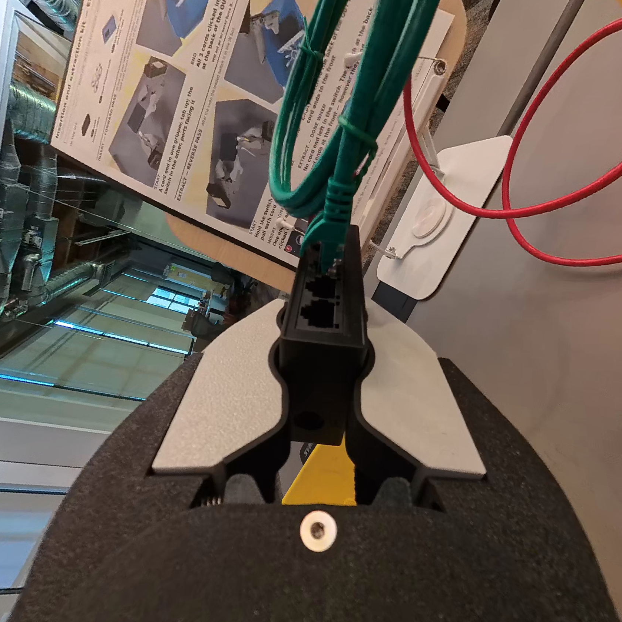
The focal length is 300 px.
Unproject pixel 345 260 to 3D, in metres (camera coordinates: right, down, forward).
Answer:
(0.013, -0.019, 0.114)

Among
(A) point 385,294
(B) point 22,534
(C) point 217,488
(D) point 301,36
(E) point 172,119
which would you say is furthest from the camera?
(B) point 22,534

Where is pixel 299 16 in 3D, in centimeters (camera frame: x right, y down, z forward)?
(-1.0, -29.1, 30.8)

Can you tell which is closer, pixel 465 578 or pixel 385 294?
pixel 465 578

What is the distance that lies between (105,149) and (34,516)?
327.1cm

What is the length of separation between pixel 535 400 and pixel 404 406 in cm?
24.4

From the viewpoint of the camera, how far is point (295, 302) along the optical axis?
95 millimetres

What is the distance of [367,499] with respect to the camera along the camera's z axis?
32.9 cm

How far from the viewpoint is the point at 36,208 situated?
11.432 feet

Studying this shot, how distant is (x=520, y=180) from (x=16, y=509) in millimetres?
3639

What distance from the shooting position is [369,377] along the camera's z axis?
0.277 feet

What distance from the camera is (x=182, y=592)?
0.137ft

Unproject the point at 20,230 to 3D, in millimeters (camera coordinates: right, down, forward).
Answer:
(-2829, -782, 3076)

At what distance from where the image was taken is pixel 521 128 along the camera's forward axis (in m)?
0.29

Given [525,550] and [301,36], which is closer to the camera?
[525,550]

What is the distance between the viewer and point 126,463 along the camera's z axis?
0.06 m

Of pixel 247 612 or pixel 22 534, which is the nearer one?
pixel 247 612

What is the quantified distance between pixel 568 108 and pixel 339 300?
0.40 metres

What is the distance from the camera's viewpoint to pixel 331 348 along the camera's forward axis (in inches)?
3.19

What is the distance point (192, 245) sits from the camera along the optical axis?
366 millimetres

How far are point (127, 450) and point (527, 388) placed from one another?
300mm

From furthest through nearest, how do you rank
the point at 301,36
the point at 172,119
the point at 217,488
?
1. the point at 172,119
2. the point at 301,36
3. the point at 217,488

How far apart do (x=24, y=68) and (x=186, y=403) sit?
421.5 cm
